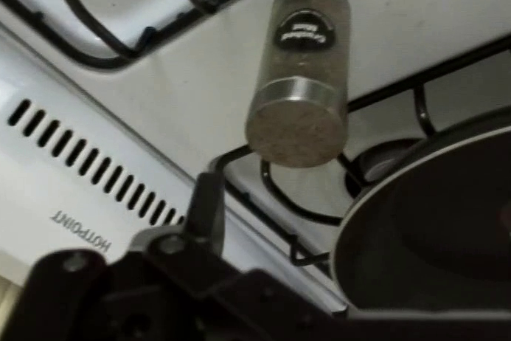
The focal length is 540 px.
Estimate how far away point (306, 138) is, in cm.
23.3
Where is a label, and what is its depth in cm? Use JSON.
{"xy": [304, 34], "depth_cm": 24.7}
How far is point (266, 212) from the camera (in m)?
0.450
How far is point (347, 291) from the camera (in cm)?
36.7
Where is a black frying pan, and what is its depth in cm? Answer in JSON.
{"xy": [425, 255], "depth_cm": 40.2}
